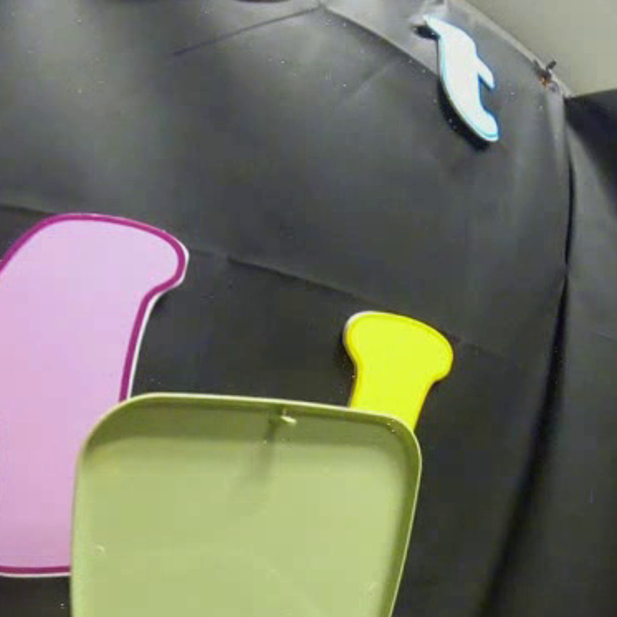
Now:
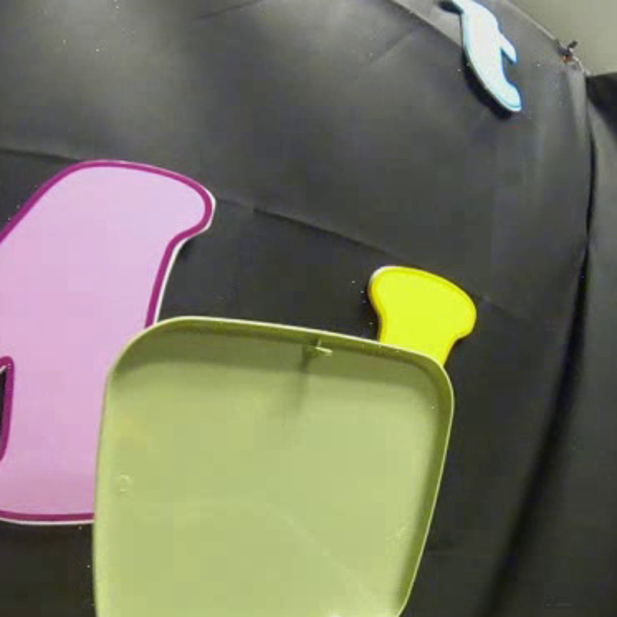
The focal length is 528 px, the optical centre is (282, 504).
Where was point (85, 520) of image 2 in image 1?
[66, 574]
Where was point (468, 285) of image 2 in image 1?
[445, 326]
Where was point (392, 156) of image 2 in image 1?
[367, 198]
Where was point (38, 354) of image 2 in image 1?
[18, 413]
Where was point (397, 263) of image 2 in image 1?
[372, 308]
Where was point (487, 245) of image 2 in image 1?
[463, 283]
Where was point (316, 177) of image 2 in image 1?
[290, 224]
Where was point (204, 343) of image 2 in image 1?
[174, 417]
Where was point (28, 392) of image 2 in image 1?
[9, 451]
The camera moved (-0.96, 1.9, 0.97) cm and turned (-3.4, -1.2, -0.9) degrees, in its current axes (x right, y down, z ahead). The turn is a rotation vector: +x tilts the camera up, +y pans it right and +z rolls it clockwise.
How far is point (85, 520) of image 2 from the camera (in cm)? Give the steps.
In image 1: (66, 574)
Lens distortion: too large to triangulate
Depth by eye ≈ 38.1 cm
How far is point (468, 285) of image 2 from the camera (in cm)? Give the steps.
In image 1: (445, 326)
Lens distortion: too large to triangulate
Depth by eye ≈ 50.9 cm
